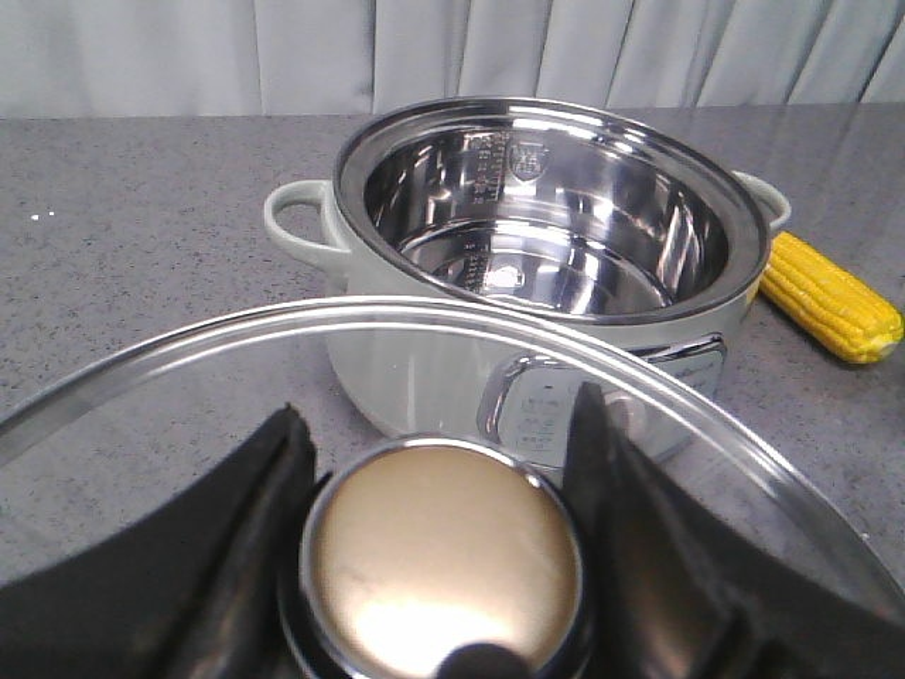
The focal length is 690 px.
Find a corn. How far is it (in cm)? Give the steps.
Location: (846, 317)
Edge pixels: (806, 329), (849, 274)
Span in the image = √((849 - 806)² + (329 - 274)²) = 70 px
Actual span ≈ 5.1 cm
Depth = focal length × actual span / span in the image = 690 × 5.1 / 70 = 50.3 cm
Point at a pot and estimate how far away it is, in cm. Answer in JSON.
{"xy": [563, 212], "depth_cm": 48.6}
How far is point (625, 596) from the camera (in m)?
0.089
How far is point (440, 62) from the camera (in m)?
0.739
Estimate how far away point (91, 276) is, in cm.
49.0
